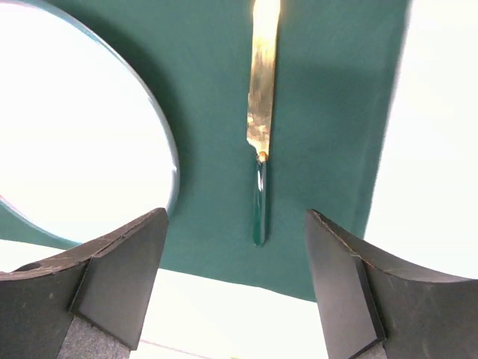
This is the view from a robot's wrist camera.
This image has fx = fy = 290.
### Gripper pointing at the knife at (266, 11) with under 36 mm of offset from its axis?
No

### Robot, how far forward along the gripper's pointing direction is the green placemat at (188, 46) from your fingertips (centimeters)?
10.7 cm

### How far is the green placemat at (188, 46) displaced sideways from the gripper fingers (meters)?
0.032 m to the left

